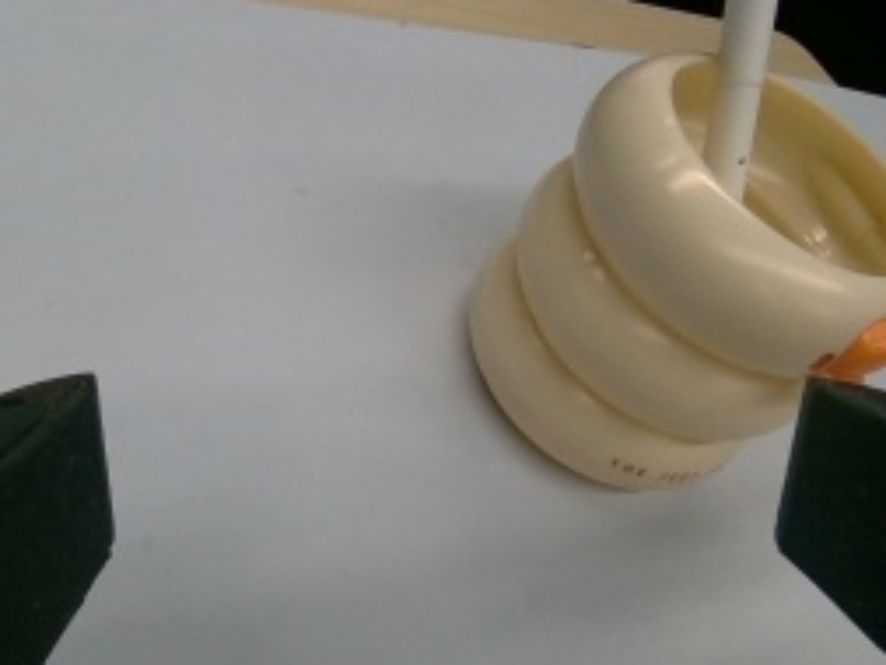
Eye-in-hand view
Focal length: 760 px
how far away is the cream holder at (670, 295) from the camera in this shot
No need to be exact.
The camera is 180 mm from the cream holder at (670, 295).
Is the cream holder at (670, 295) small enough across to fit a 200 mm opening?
yes
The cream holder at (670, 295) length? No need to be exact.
Probably 127 mm.
